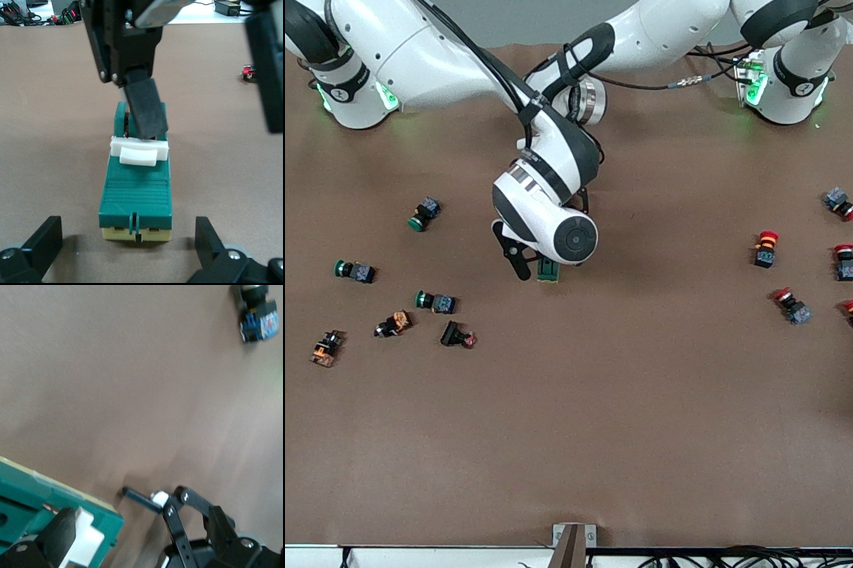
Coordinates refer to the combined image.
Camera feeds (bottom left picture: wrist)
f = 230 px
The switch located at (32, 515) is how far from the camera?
5.4 in

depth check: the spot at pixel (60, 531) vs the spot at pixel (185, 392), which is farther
the spot at pixel (185, 392)

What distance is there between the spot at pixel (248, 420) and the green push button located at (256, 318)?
5.0 in

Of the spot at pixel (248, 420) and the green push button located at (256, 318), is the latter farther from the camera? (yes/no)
no

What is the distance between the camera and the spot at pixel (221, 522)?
4.8 in

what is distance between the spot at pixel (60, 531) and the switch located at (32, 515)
0.8 in

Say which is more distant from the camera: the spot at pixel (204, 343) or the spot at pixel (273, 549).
the spot at pixel (273, 549)

